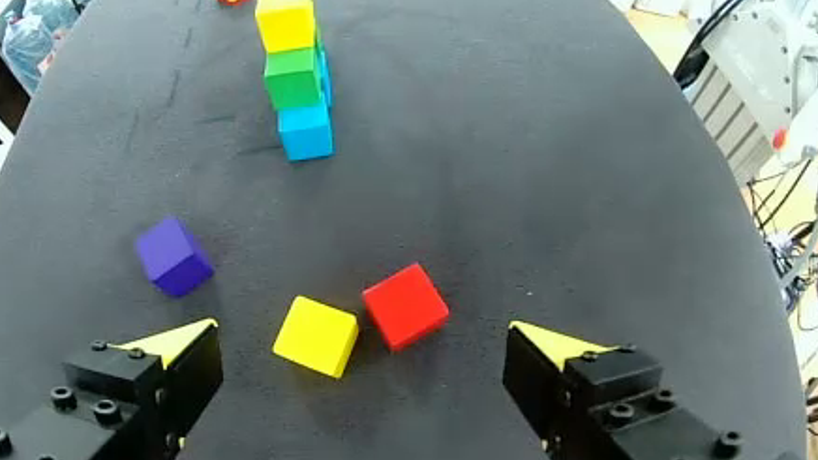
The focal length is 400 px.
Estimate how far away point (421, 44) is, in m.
0.32
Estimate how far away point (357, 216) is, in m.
0.23
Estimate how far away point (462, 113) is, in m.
0.27
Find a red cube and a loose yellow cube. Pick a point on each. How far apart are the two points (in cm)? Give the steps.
Red cube: at (404, 305), depth ~ 17.8 cm
Loose yellow cube: at (316, 335), depth ~ 17.2 cm
Gap across the image ~ 4.3 cm
Depth gap = 17.8 - 17.2 = 0.6 cm
Distance = sqrt(gap across the image**2 + depth gap**2) = sqrt(4.3**2 + 0.6**2) = 4.3 cm
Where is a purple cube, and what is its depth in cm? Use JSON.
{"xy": [173, 258], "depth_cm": 19.6}
